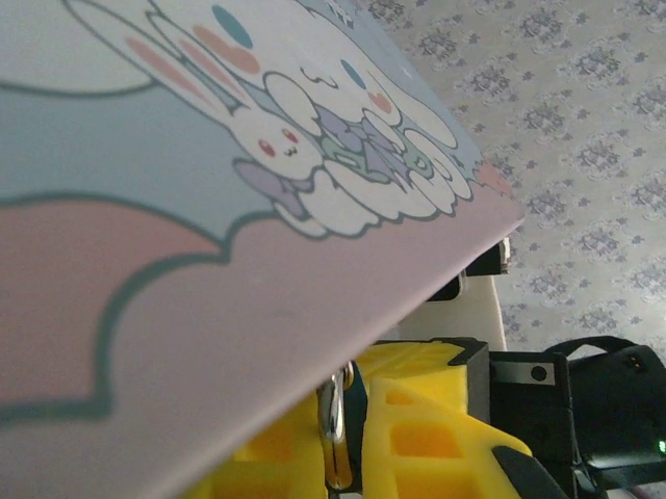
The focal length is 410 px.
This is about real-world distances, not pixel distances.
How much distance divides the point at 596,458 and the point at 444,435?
0.198 m

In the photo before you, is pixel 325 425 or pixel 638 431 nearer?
pixel 325 425

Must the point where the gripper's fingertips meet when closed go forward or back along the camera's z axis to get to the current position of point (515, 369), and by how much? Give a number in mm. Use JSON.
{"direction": "forward", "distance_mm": 80}

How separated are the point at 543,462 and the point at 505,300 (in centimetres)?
48.2

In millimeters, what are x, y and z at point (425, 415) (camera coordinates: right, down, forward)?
(15, 29, 72)

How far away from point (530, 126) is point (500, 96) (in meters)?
0.058

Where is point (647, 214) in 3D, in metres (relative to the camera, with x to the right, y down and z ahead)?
(0.413, -0.047, 0.539)

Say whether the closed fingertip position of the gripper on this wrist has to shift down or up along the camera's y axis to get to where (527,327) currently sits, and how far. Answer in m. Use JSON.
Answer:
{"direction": "down", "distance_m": 0.081}

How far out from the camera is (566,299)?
0.585 meters

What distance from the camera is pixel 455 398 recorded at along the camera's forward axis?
11.8 centimetres

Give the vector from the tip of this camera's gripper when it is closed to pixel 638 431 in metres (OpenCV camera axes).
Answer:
(0.146, 0.054, 0.105)

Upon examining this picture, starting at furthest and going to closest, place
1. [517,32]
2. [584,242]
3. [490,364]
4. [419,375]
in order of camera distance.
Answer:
[584,242] > [517,32] > [490,364] > [419,375]

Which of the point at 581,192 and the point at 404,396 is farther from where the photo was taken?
the point at 581,192

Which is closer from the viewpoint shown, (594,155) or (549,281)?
(594,155)

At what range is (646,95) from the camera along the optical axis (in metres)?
0.511

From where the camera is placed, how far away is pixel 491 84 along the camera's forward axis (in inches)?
21.57

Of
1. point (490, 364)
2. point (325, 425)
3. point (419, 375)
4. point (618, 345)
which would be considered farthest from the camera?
point (618, 345)

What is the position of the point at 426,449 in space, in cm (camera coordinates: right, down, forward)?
(1.5, 3.5, 7.1)

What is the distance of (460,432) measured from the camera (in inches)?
2.59

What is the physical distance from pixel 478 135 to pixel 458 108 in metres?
0.046

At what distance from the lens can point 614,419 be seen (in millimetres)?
201

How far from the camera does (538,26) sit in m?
0.521

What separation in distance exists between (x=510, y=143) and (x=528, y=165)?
39mm

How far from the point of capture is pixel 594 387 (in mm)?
209

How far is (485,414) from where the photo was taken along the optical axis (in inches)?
5.55

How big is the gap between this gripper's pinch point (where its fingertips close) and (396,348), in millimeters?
68

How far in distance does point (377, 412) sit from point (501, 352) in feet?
0.420
